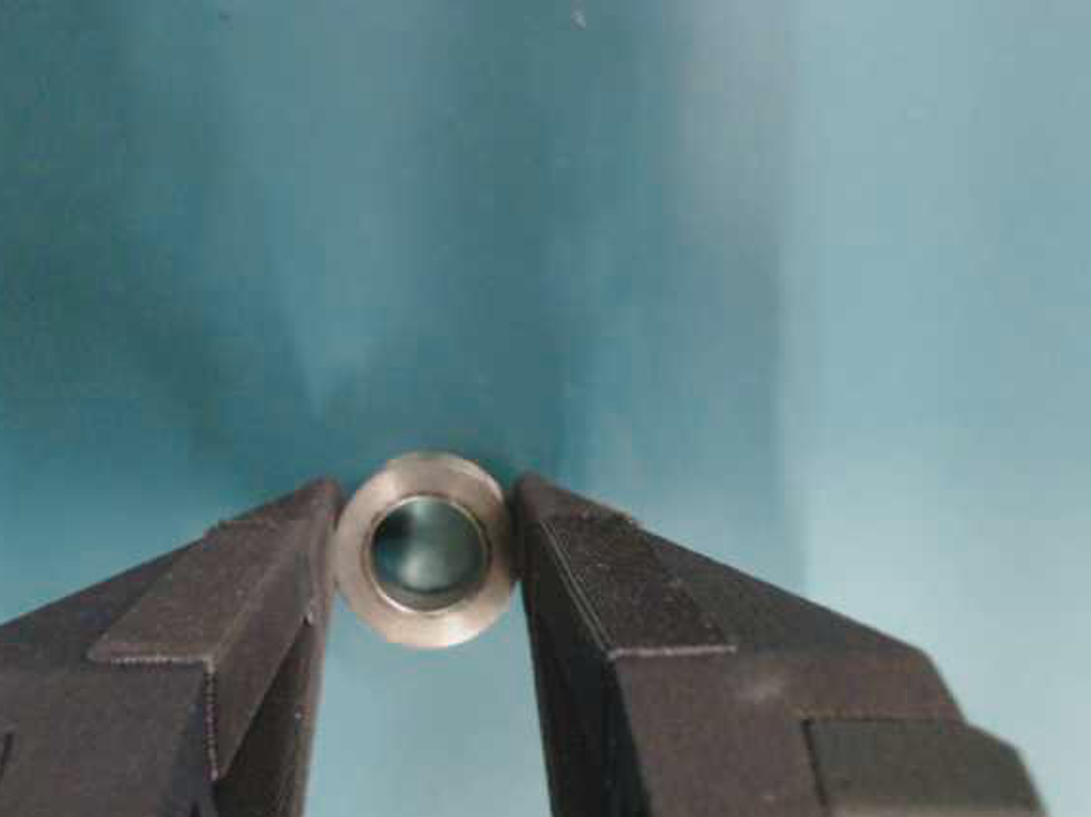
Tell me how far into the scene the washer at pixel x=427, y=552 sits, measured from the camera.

16.3 cm

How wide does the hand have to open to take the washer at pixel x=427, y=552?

2.2 cm

